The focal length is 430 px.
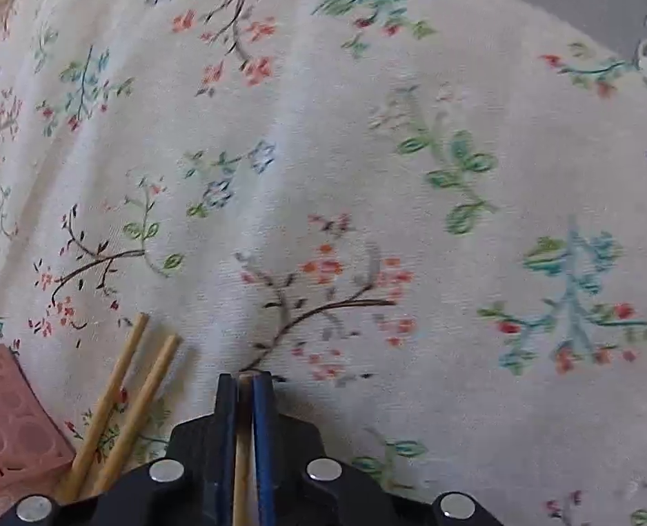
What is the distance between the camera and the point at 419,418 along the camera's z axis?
0.366 feet

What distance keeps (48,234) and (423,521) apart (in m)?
0.167

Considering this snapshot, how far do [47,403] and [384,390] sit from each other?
135mm

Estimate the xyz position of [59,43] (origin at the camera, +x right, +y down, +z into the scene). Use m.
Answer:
(-0.125, -0.113, 0.161)

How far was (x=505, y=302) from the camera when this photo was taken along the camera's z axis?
10.9cm

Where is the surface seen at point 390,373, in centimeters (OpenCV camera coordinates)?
(1.9, 3.0, 11.5)

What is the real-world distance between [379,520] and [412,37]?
0.422ft

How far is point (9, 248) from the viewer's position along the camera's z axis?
156mm

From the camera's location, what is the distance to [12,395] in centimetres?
13.3

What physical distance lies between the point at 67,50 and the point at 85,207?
0.088m

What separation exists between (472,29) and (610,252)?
0.255 ft

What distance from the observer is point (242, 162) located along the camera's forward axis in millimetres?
130

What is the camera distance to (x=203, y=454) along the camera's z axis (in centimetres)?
8.0

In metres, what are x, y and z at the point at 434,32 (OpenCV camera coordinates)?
(0.038, -0.072, 0.118)

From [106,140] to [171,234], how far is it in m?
0.052

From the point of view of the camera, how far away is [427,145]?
117 millimetres

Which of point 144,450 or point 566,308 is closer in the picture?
point 566,308

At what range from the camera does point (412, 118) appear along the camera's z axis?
118 millimetres

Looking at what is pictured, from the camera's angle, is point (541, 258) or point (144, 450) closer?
point (541, 258)

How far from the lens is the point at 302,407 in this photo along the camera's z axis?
0.120 metres

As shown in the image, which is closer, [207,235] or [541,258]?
[541,258]
